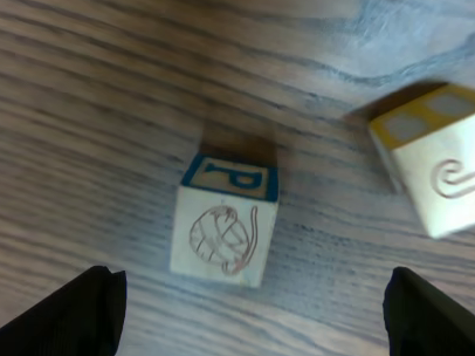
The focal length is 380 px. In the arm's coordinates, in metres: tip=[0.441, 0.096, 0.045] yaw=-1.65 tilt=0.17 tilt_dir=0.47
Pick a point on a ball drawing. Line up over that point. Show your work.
Ball drawing: at (226, 224)
Spot straight below the gripper: (244, 248)
Gap right in the image ≈ -0.006 m
Gap up in the image ≈ 0.008 m
Image right, in the arm's axes = (cos(yaw), sin(yaw)) = (cos(-1.65), sin(-1.65)) = (-0.079, -0.997)
Image up, in the arm's axes = (-sin(yaw), cos(yaw)) = (0.997, -0.079)
Move = gap right × image right + gap up × image up = -0.006 × (-0.079, -0.997) + 0.008 × (0.997, -0.079) = (0.008, 0.005) m
Target = tip + move = (0.441, 0.096) + (0.008, 0.005) = (0.449, 0.101) m
Distance to move = √(0.008² + 0.005²) = 0.009 m
Lined up before the move (within 0.02 m)? 0.009 < 0.02, so yes
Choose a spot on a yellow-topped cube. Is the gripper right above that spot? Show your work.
Yellow-topped cube: at (453, 165)
Spot straight below the gripper: (244, 248)
Gap right in the image ≈ 0.055 m
Gap up in the image ≈ 0.028 m
Image right, in the arm's axes = (cos(yaw), sin(yaw)) = (cos(-1.65), sin(-1.65)) = (-0.079, -0.997)
Image up, in the arm's axes = (-sin(yaw), cos(yaw)) = (0.997, -0.079)
Move = gap right × image right + gap up × image up = 0.055 × (-0.079, -0.997) + 0.028 × (0.997, -0.079) = (0.024, -0.057) m
Target = tip + move = (0.441, 0.096) + (0.024, -0.057) = (0.465, 0.039) m
Distance to move = √(0.024² + (-0.057)²) = 0.062 m
Lined up (within 0.02 m)? 0.062 ≥ 0.02, so no
